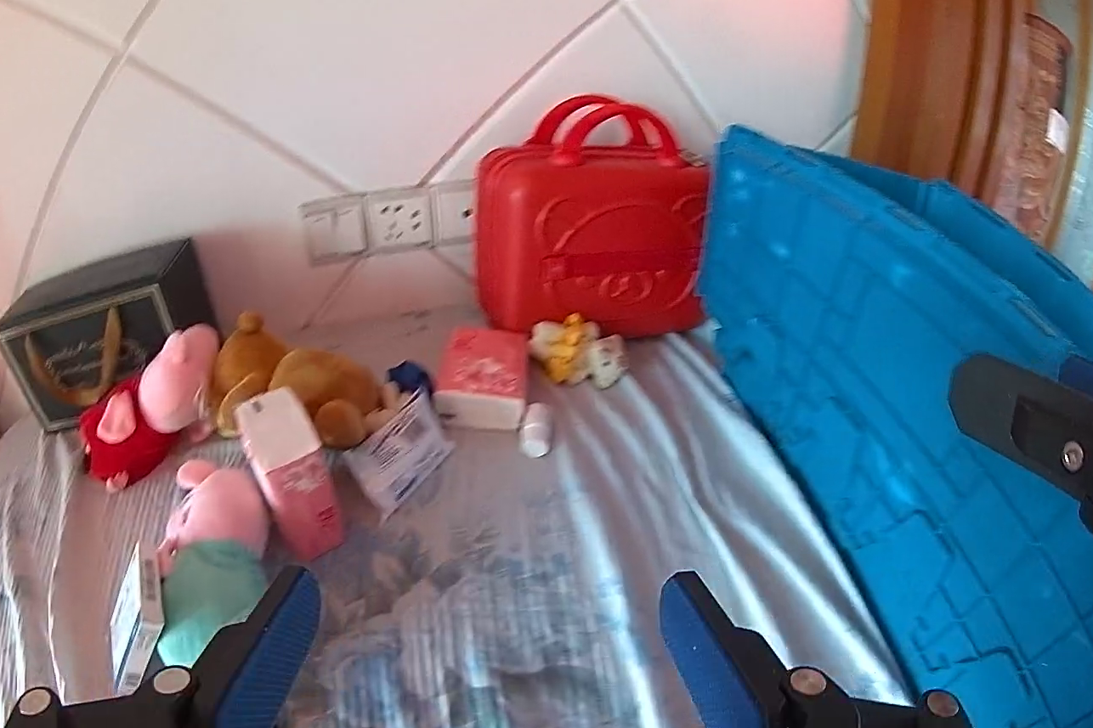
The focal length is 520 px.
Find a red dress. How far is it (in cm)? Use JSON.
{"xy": [138, 448], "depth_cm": 42.7}
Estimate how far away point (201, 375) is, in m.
0.429
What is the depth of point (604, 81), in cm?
52.6
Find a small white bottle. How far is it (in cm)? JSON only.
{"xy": [535, 431], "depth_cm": 48.7}
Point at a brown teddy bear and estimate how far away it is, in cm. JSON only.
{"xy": [295, 378], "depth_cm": 43.0}
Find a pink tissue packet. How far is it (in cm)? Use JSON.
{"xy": [482, 374], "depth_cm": 50.4}
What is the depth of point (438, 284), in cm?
66.4
